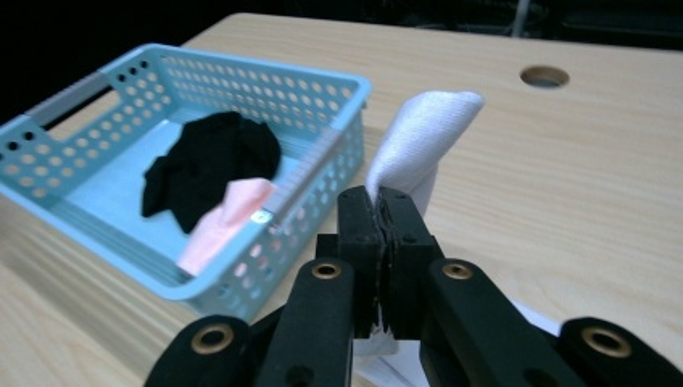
depth of the black cloth at pixel (205, 162): 334 mm.
extra camera distance pixel (558, 104) compared to the white cloth at pixel (422, 137): 245 mm.
pixel (437, 112) depth value: 107 mm.
the pink cloth at pixel (218, 221) camera depth: 284 mm.
the light blue perforated basket at pixel (339, 89) z-depth: 294 mm.
